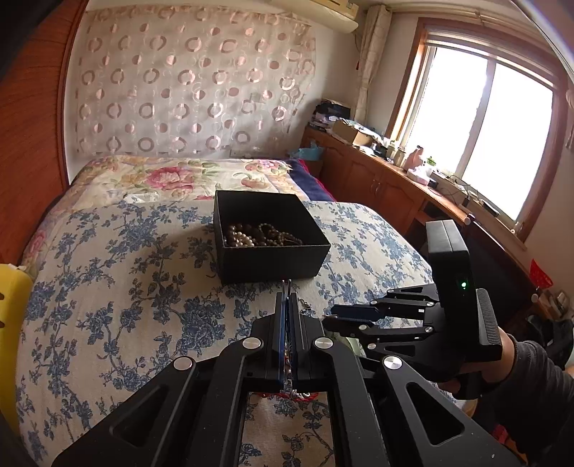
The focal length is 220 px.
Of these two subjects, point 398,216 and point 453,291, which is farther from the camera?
point 398,216

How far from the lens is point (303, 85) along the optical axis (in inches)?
70.43

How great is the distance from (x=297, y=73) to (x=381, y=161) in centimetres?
122.2

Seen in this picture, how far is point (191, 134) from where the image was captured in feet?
5.609

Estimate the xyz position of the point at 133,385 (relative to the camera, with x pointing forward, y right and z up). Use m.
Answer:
(0.127, -0.132, -0.122)

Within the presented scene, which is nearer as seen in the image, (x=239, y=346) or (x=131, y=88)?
(x=239, y=346)

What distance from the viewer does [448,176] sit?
1.346m

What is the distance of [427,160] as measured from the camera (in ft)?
4.497

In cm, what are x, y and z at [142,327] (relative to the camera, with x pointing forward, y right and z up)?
(17.4, -14.4, -8.2)

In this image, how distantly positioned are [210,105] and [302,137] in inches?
40.99

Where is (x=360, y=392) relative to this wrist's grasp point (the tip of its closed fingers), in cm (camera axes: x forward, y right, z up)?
(-7.9, 2.2, -0.9)

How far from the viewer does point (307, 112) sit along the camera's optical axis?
202.0 cm

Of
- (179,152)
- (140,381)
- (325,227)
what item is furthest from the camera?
(179,152)

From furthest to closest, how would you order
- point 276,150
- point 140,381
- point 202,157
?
1. point 276,150
2. point 202,157
3. point 140,381

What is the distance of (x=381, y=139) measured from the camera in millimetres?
1659

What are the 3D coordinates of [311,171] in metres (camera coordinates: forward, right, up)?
(1.939, 0.230, 0.665)

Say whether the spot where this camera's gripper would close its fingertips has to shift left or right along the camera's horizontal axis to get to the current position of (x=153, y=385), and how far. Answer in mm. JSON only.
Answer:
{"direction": "left", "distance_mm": 43}

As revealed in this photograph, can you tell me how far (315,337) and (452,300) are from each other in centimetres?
10.2

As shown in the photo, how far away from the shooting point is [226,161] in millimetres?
1292

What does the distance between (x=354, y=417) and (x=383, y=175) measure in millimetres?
1633

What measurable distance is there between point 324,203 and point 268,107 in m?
1.834

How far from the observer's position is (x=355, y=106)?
1820 mm

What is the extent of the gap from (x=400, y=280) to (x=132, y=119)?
7.091 feet

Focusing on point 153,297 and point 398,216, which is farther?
point 398,216

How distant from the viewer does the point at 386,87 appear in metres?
1.587

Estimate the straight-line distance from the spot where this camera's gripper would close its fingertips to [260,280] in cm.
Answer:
13.6

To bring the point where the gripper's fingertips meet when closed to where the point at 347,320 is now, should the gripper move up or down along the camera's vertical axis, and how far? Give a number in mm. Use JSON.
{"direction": "down", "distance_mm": 40}
